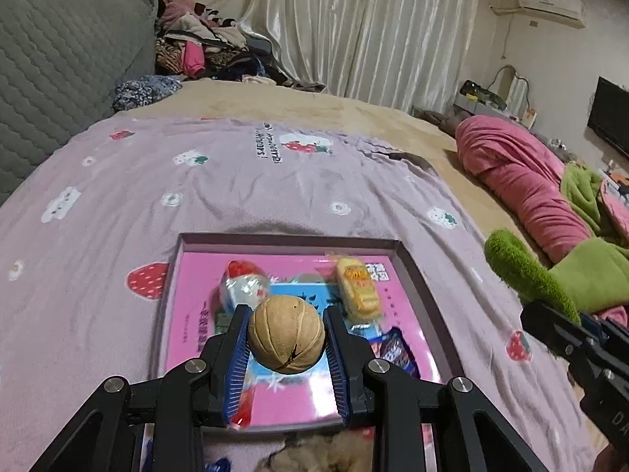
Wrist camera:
Prompt: Would the tan ball at column 287, row 335 lead if the tan ball at column 287, row 335 and the yellow packet at column 358, row 289 got reeled in toward the camera together?
Response: Yes

Prompt: To put a marker next to the blue wrapper at column 398, row 349 on the side farthest from the tan ball at column 287, row 335, should it go on the left or right of the blue wrapper at column 398, row 349 in the photo?
Response: Right

Prompt: If the blue wrapper at column 398, row 349 were mistakenly moved to exactly where the tan ball at column 287, row 335 is, would it shift to the right or left?
Response: Left

